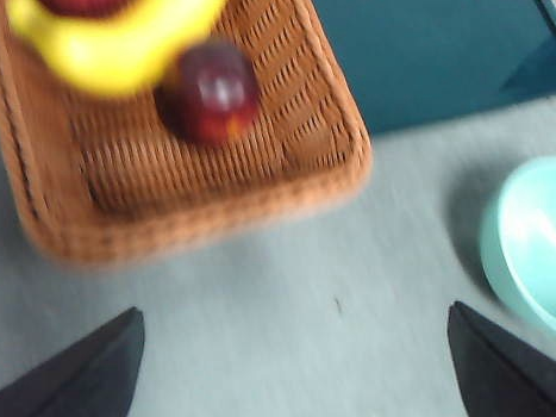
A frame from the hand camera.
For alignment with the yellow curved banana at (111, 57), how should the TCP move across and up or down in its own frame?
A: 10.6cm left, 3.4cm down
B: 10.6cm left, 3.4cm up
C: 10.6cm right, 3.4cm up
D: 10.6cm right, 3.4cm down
B: 10.6cm left, 3.4cm up

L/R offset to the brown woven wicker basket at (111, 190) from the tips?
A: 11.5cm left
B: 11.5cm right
A: 11.5cm left

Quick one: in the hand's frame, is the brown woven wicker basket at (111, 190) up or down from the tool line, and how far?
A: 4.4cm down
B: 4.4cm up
A: 4.4cm down

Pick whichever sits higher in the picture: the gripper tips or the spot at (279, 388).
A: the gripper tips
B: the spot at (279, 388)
A: the gripper tips

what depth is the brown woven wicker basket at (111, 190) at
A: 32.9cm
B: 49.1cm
A: 32.9cm

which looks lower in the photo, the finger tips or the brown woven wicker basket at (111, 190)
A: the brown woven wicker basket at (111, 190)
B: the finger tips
B: the finger tips

